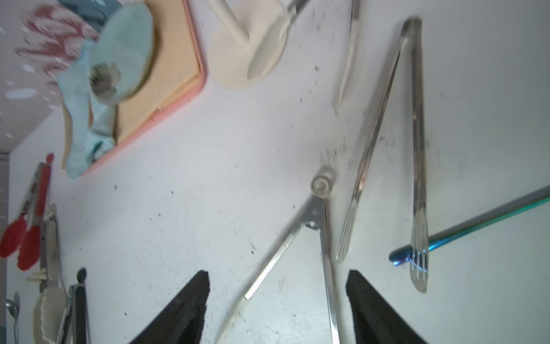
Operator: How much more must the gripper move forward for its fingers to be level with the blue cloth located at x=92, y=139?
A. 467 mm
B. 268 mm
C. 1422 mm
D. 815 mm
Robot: B
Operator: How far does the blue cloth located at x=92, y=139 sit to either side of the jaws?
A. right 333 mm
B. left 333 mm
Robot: B
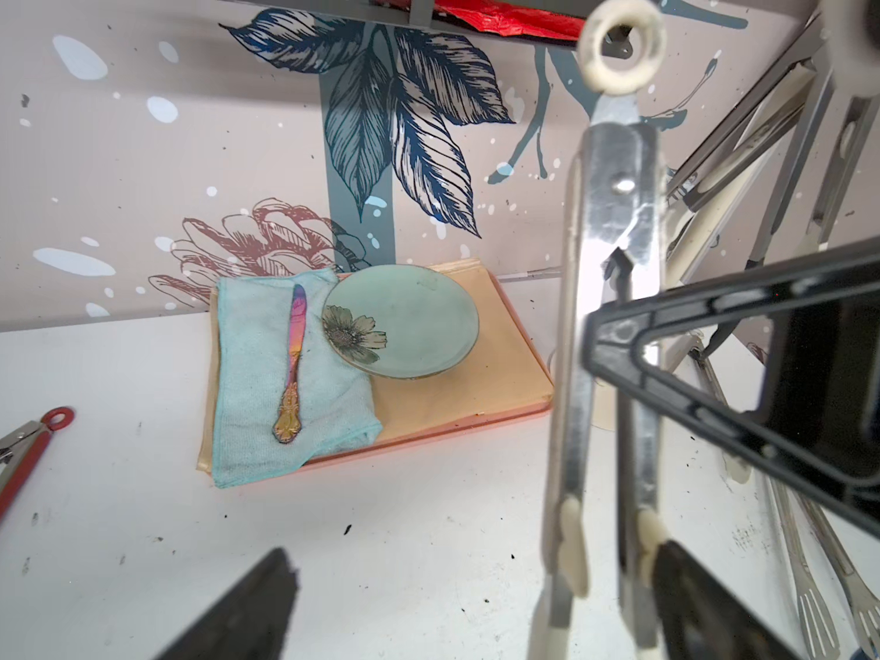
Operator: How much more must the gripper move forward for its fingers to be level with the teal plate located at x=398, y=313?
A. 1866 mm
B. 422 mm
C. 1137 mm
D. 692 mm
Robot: B
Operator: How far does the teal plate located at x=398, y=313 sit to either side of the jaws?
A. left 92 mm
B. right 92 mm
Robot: A
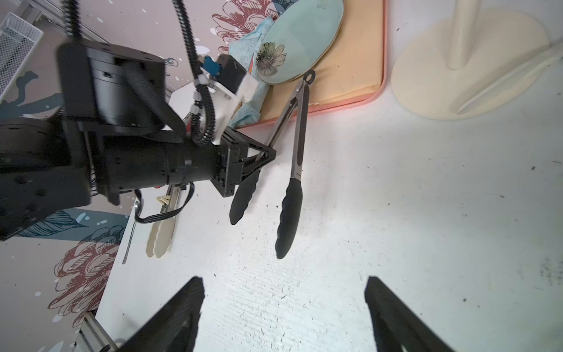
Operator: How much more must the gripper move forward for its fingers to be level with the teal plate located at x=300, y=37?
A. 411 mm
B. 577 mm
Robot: A
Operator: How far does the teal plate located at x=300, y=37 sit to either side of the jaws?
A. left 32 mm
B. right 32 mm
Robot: B
